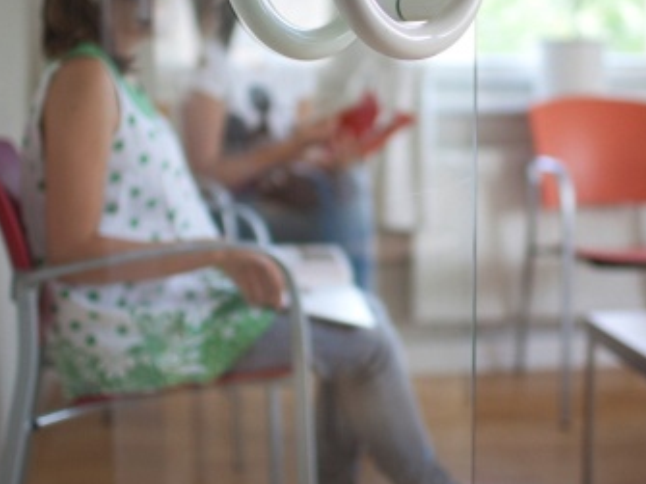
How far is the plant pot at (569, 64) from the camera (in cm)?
316.8
